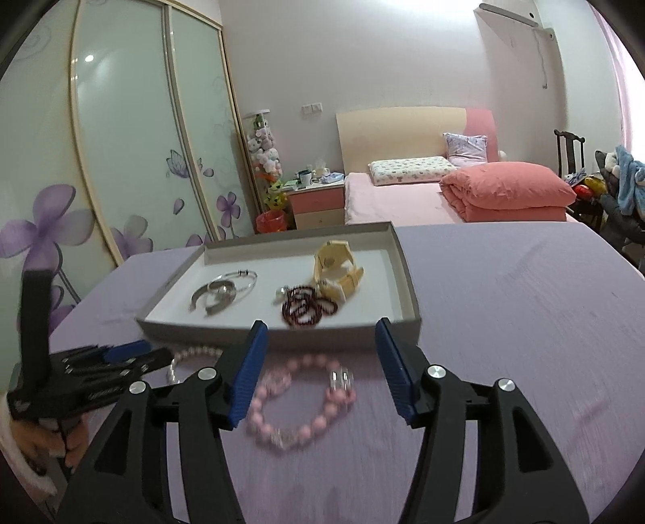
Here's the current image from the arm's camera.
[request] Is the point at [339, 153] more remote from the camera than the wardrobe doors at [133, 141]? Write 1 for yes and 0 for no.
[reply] 1
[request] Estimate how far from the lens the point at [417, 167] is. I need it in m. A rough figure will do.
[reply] roughly 1.64 meters
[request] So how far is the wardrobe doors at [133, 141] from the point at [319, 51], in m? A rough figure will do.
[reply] roughly 1.70 meters
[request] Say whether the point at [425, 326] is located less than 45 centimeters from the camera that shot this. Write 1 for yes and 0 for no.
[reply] 1
